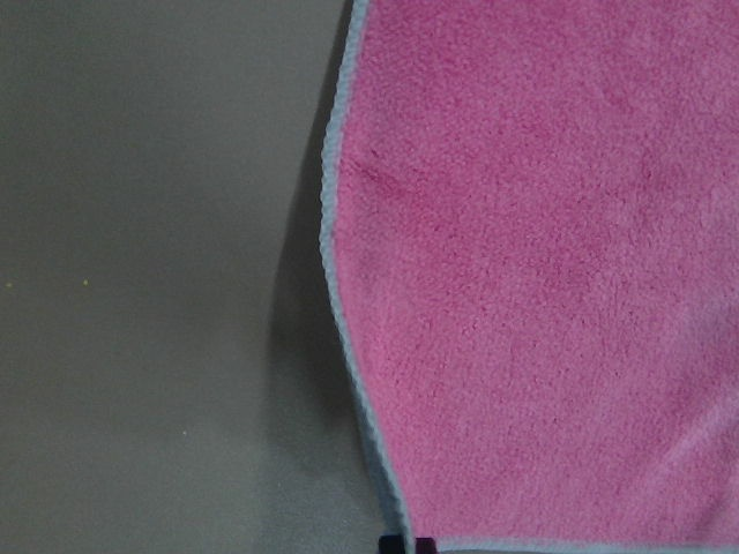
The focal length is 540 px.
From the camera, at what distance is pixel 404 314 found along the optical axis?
0.183 meters

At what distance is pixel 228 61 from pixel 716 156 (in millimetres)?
189

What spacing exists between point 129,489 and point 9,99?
12.2 centimetres

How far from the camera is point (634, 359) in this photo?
0.216 meters

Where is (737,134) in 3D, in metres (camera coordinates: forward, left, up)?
(0.214, -0.148, 0.058)

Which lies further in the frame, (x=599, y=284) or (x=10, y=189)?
(x=599, y=284)

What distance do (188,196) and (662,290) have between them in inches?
7.18

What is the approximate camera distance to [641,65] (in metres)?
0.198

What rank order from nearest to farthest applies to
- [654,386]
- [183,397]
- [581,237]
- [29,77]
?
[29,77]
[183,397]
[581,237]
[654,386]

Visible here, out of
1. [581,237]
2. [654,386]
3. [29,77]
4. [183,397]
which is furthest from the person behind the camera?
[654,386]

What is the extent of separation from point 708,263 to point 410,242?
0.131 m

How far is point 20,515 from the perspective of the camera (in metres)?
0.165

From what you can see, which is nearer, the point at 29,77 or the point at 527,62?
the point at 29,77

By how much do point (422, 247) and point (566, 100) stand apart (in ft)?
0.246

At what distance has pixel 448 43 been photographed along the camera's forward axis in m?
0.176

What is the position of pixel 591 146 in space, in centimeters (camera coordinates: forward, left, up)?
(19.6, -8.1, 4.9)

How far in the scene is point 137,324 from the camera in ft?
0.543

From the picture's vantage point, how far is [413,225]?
0.590ft

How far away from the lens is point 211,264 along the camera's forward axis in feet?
0.553

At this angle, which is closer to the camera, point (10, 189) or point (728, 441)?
point (10, 189)

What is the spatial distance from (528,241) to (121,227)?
136mm

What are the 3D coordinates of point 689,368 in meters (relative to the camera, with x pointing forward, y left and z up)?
(0.224, -0.134, -0.038)

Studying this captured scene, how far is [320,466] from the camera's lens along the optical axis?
0.189m
